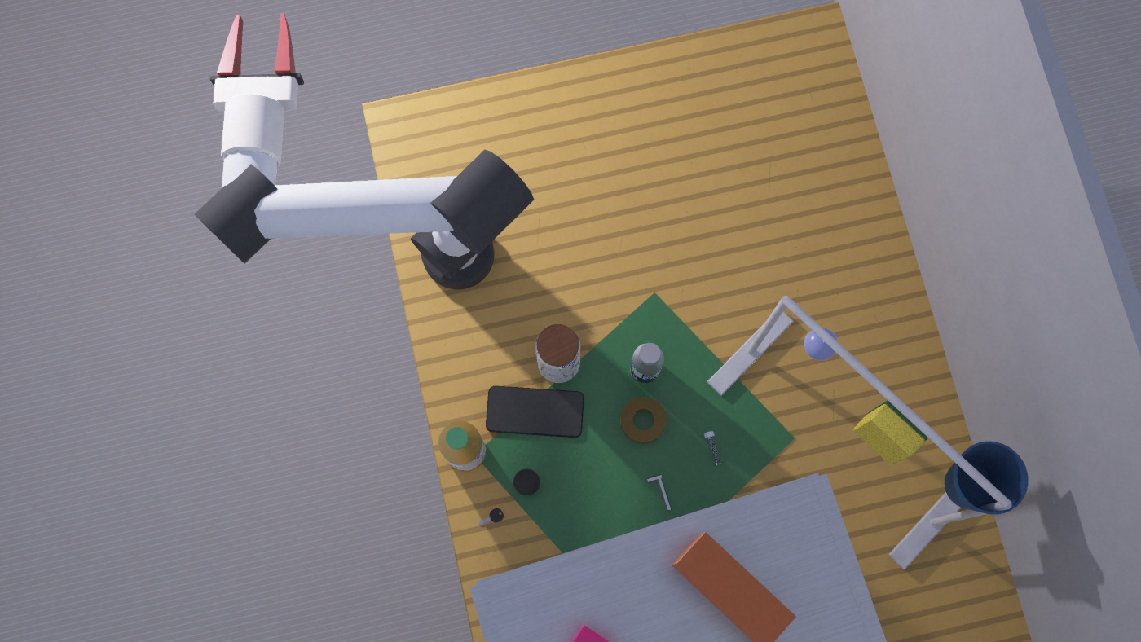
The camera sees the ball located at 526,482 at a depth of 1.83 m.
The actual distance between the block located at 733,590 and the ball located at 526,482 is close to 0.65 m.
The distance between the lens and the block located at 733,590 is 1.21 m.
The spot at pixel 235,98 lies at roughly 1.56 m from the camera.
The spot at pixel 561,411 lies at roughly 1.88 m from the camera.
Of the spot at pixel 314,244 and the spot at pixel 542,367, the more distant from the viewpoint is the spot at pixel 314,244.
